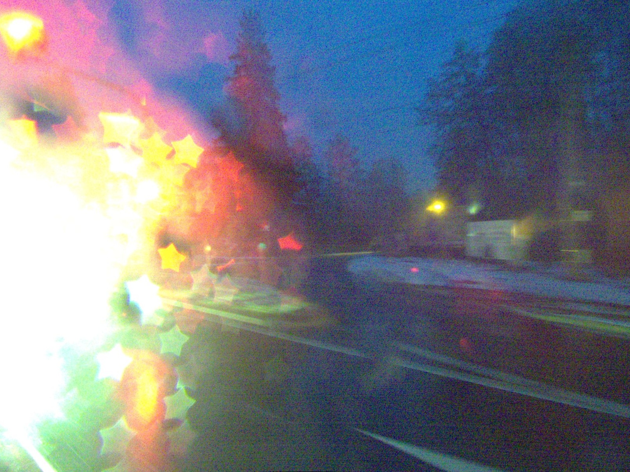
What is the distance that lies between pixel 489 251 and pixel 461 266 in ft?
5.09

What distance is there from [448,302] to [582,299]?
3.52 m

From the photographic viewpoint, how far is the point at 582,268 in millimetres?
11946

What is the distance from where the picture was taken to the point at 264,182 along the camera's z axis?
38.6m

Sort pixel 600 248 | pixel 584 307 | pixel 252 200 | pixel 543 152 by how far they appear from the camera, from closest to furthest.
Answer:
pixel 584 307 < pixel 600 248 < pixel 543 152 < pixel 252 200

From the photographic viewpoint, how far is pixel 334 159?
235ft

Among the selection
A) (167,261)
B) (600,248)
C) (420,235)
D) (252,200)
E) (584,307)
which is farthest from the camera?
(252,200)

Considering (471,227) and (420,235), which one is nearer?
(471,227)

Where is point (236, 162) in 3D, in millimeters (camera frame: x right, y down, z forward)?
(-7996, -7228, 39617)

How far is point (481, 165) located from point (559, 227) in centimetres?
694

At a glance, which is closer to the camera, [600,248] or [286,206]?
[600,248]

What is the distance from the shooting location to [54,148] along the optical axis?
5789cm

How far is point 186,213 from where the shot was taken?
4053 centimetres

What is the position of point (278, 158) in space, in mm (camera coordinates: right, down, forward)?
(-3618, -7470, 38872)

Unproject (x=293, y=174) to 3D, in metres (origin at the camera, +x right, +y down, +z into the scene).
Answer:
(-2.20, -6.14, 40.00)

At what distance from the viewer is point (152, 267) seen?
24924mm

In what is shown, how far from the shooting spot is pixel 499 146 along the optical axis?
24.6 meters

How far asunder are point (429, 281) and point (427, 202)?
149 ft

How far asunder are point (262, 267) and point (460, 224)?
10.8 meters

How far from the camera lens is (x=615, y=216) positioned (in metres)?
17.7

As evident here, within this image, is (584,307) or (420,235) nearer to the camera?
(584,307)

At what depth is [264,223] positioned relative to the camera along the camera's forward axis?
120 ft

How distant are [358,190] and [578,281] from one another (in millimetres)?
58974
